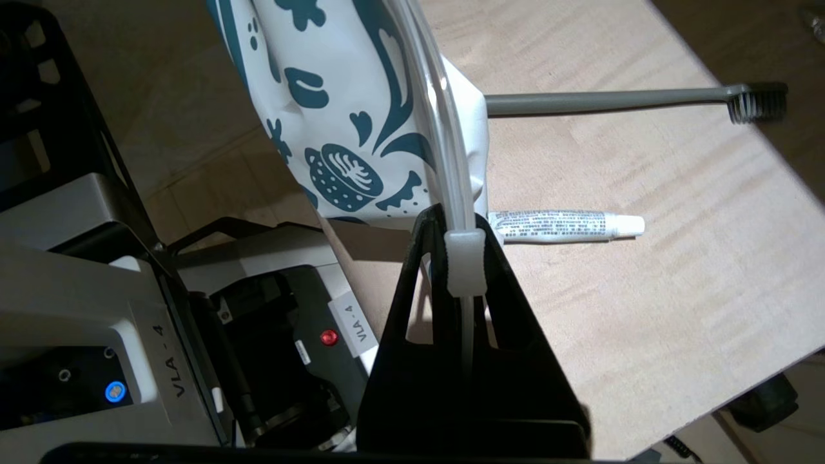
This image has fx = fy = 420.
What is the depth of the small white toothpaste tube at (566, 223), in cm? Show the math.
True span ~ 1.5 cm
Edge pixels: (566, 210), (566, 242)
Span in pixels = 242 - 210 = 32 px
Depth = focal length * true span / span in pixels = 420 * 1.5 / 32 = 19.7 cm
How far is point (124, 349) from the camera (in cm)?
30.5
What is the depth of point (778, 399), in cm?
19.8
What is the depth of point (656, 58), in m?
0.215
